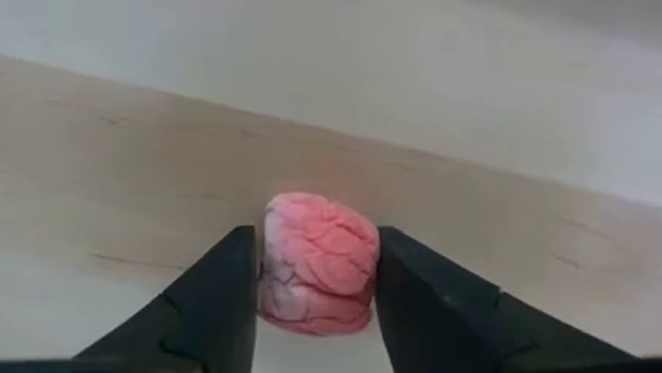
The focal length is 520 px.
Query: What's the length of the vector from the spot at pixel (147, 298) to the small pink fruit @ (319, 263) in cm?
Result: 4.4 centimetres.
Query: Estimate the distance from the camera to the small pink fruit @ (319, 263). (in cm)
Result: 9.7 centimetres.
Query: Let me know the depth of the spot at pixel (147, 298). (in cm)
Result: 11.4 centimetres.
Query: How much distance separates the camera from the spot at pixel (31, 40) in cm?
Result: 9.8 centimetres.
